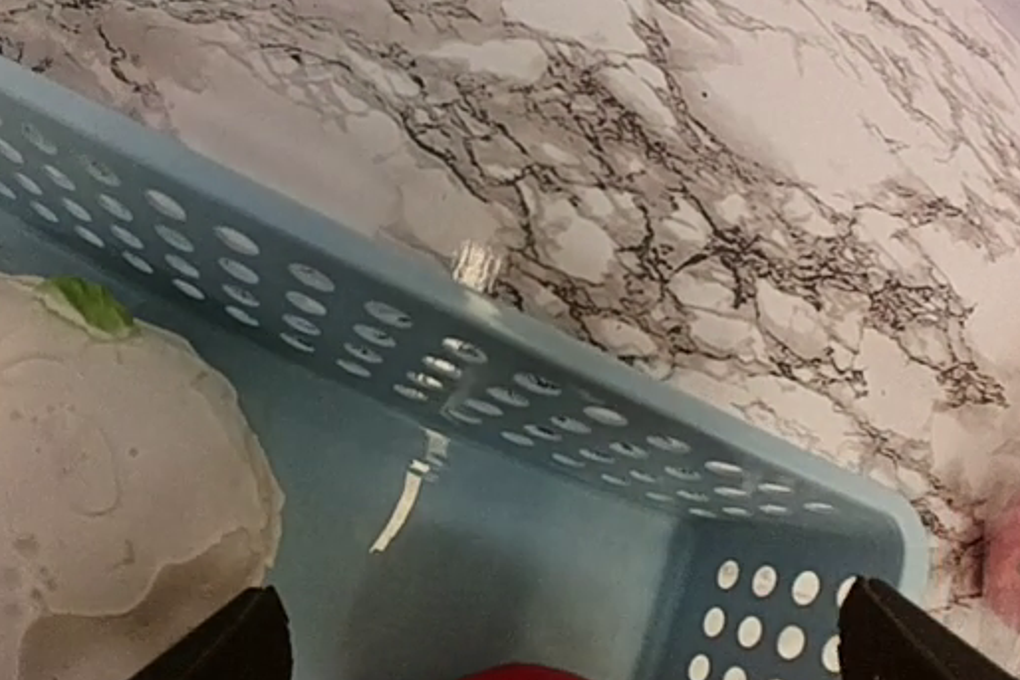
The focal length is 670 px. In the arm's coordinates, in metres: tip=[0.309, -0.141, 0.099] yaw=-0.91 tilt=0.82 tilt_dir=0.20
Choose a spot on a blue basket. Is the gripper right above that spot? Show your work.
Blue basket: at (610, 532)
Where the gripper would land: (430, 566)
Gap right in the image ≈ 0.055 m
Gap up in the image ≈ 0.008 m
Image right, in the arm's axes = (cos(yaw), sin(yaw)) = (cos(-0.91), sin(-0.91)) = (0.614, -0.790)
Image up, in the arm's axes = (-sin(yaw), cos(yaw)) = (0.790, 0.614)
Move = gap right * image right + gap up * image up = 0.055 * (0.614, -0.790) + 0.008 * (0.790, 0.614) = (0.040, -0.039) m
Target = tip + move = (0.309, -0.141) + (0.040, -0.039) = (0.349, -0.180) m
Length of the move = sqrt(0.040^2 + (-0.039)^2) = 0.056 m
Lined up (within 0.02 m)? 0.056 >= 0.02, so no
